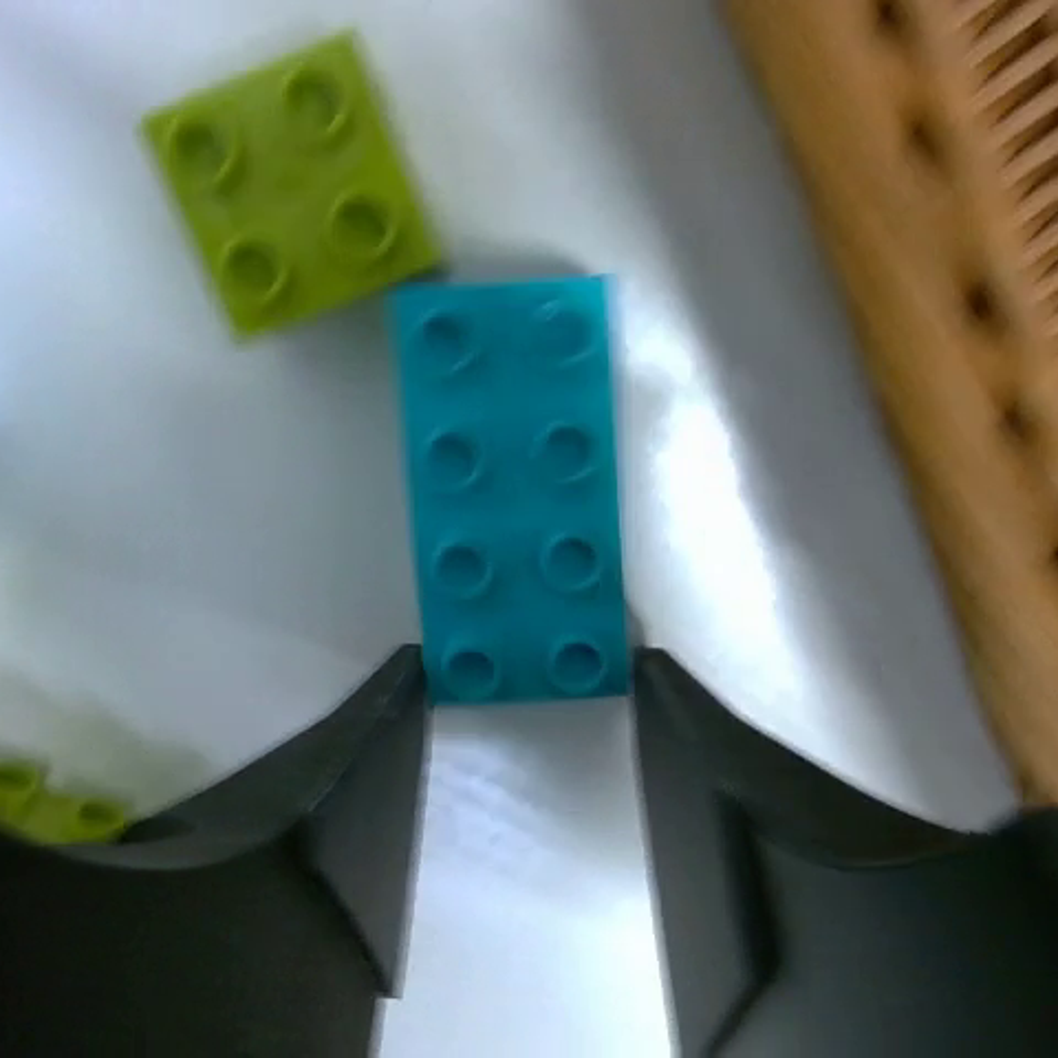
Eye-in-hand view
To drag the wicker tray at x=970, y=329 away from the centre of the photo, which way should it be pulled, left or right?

right

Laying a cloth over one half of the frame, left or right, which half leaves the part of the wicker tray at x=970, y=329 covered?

right

